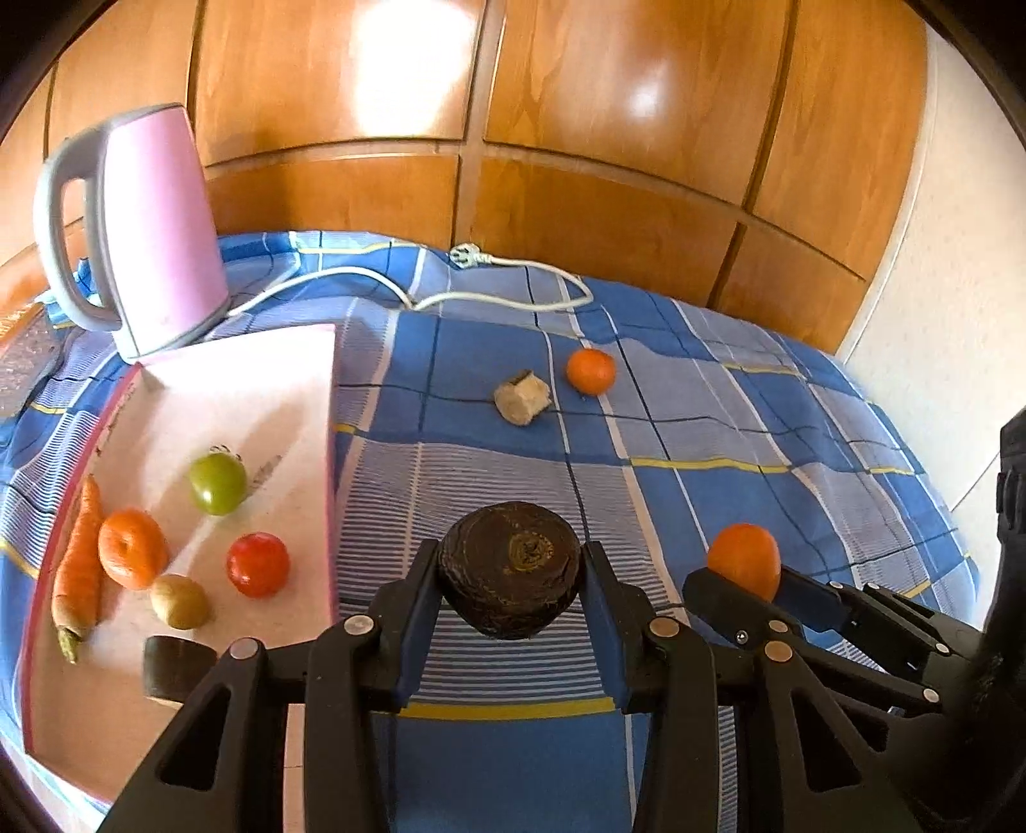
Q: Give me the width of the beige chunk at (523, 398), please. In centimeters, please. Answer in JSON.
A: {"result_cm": 3.7}
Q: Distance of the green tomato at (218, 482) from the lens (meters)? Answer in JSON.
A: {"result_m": 0.157}
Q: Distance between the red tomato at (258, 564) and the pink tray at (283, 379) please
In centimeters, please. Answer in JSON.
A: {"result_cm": 16.1}
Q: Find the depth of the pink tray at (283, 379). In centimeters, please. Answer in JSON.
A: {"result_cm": 24.9}
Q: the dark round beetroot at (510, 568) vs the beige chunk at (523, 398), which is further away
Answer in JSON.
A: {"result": "beige chunk"}
